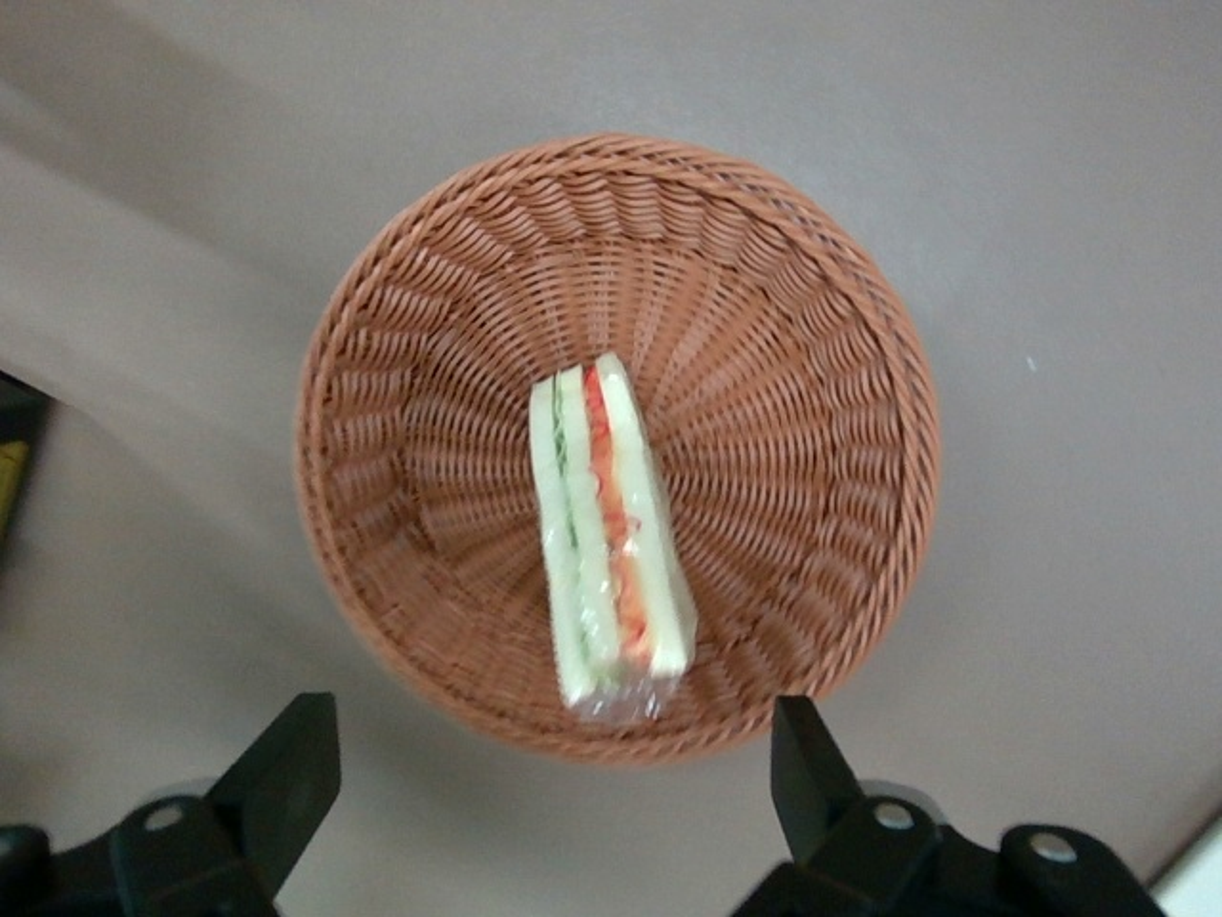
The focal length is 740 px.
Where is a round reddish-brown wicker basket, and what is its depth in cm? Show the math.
Location: (802, 323)
Endpoints: (296, 448), (938, 448)
Span in the image = 938 − 296 = 642 px
Real span ≈ 28.7 cm
Depth = focal length × real span / span in the image = 740 × 28.7 / 642 = 33.1 cm
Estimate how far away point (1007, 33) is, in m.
0.33
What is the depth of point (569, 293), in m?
0.36
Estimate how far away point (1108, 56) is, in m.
0.33
